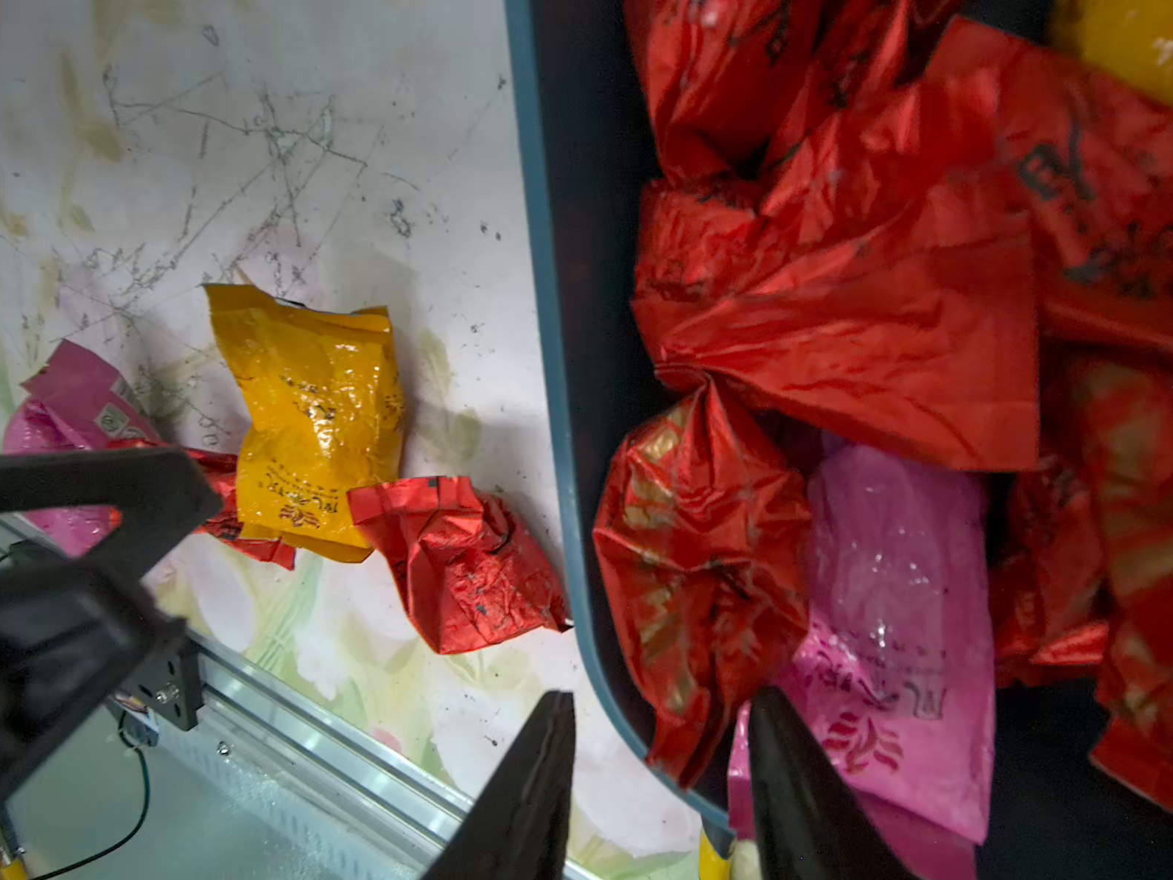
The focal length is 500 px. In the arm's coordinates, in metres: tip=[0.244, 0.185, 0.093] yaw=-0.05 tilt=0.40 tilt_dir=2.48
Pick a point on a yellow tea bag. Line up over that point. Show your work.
Yellow tea bag: at (311, 363)
Where the gripper would land: (681, 662)
Offset right in the picture ≈ -0.149 m
Offset up in the picture ≈ 0.052 m
Picture right, in the arm's axes = (cos(yaw), sin(yaw)) = (cos(-0.05), sin(-0.05)) = (0.999, -0.050)
Picture up, in the arm's axes = (-sin(yaw), cos(yaw)) = (0.050, 0.999)
Move = offset right × picture right + offset up × picture up = -0.149 × (0.999, -0.050) + 0.052 × (0.050, 0.999) = (-0.146, 0.059) m
Goal = tip + move = (0.244, 0.185) + (-0.146, 0.059) = (0.098, 0.244) m
Distance to move = √((-0.146)² + 0.059²) = 0.157 m
Already lined up (within 0.02 m)? 0.157 ≥ 0.02, so no
